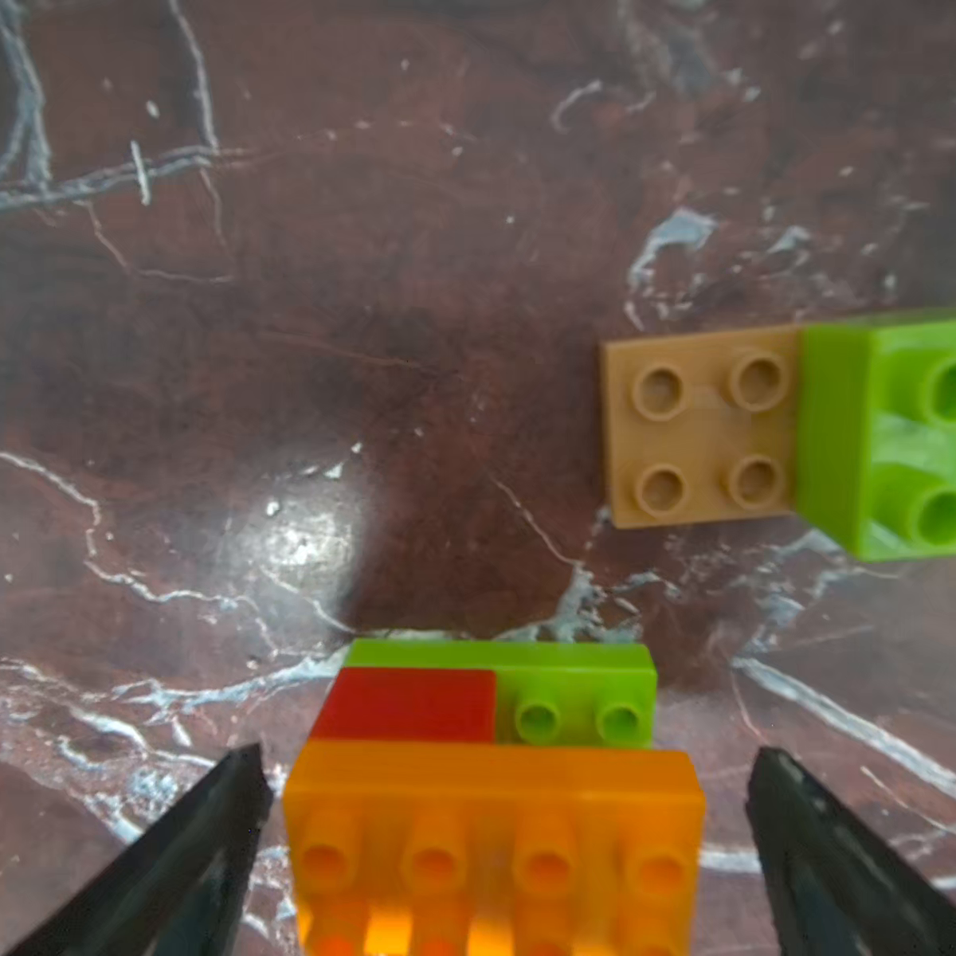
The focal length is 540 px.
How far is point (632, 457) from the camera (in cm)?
9.5
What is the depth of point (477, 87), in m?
0.091
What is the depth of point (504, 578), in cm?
11.3
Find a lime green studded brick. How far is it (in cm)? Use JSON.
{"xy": [948, 416], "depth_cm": 7.1}
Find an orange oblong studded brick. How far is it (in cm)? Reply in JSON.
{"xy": [502, 851], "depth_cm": 8.1}
